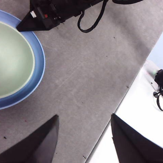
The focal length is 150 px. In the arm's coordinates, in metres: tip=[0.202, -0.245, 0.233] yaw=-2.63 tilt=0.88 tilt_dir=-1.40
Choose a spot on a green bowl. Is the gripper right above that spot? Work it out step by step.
Green bowl: pixel (1, 57)
Spot straight below the gripper: (45, 141)
Error right in the picture: about -0.105 m
Error up in the picture: about 0.148 m
Picture right, in the arm's axes = (cos(yaw), sin(yaw)) = (cos(-2.63), sin(-2.63)) = (-0.872, -0.490)
Picture up, in the arm's axes = (-sin(yaw), cos(yaw)) = (0.490, -0.872)
Move = error right * picture right + error up * picture up = -0.105 * (-0.872, -0.490) + 0.148 * (0.490, -0.872) = (0.164, -0.078) m
New position = tip + move = (0.202, -0.245) + (0.164, -0.078) = (0.366, -0.323) m
Distance to move = sqrt(0.164^2 + (-0.078)^2) = 0.182 m
Lined up (within 0.02 m)? 0.182 >= 0.02, so no
